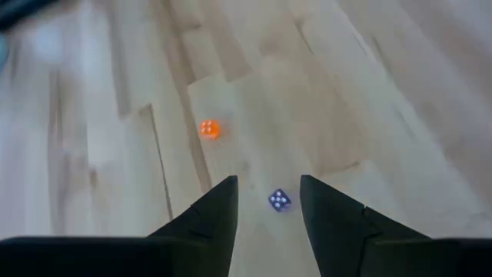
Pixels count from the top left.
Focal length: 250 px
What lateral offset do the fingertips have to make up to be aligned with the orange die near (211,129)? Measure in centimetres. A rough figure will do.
Left by 4 centimetres
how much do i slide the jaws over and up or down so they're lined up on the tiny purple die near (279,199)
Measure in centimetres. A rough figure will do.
Right by 1 centimetre and down by 6 centimetres
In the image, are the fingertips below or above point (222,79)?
Below
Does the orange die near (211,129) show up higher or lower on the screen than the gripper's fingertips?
Higher
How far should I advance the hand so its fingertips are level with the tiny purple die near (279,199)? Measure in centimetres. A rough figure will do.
7 centimetres
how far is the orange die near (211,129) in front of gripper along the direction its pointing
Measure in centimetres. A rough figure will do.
12 centimetres
